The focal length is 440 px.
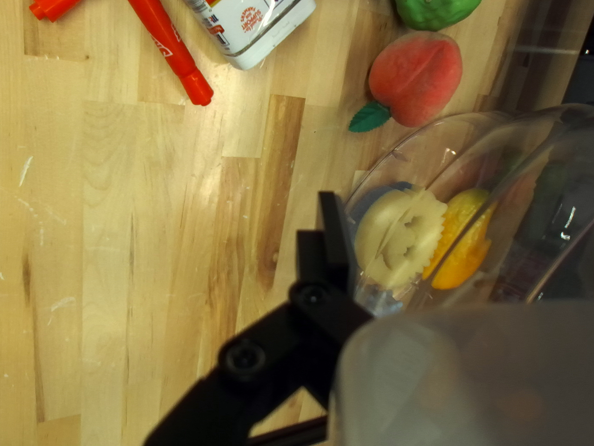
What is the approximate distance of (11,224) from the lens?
0.986ft

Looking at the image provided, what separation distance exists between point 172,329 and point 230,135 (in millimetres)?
186

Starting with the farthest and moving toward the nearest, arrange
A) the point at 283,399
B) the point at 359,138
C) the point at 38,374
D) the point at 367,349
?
the point at 359,138
the point at 38,374
the point at 283,399
the point at 367,349

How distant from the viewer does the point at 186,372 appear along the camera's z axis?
0.43 meters

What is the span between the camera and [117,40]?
290mm

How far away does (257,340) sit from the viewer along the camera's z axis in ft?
0.32

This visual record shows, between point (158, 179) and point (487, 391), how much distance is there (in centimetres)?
31.3

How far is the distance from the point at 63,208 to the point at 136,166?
0.200 feet

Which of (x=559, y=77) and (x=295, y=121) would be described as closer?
(x=295, y=121)

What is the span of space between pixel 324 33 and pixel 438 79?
101 millimetres

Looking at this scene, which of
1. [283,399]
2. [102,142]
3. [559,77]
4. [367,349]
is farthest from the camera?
[559,77]

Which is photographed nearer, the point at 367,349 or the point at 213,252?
the point at 367,349

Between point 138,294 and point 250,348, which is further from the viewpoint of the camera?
point 138,294

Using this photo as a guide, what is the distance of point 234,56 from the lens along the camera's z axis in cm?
29.8

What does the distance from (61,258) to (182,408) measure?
0.29m

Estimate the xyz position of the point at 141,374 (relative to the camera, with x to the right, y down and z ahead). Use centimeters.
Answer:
(-14.5, 14.1, 40.3)

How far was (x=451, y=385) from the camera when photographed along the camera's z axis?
0.219 feet

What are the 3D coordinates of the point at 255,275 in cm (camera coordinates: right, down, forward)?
(-4.0, 5.1, 42.6)

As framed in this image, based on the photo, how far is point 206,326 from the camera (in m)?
0.42

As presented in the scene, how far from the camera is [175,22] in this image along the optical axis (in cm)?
30.4

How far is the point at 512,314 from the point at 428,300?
1.093ft

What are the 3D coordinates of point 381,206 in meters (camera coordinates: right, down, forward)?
(0.082, -0.016, 0.430)

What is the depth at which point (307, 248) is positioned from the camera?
0.13 metres
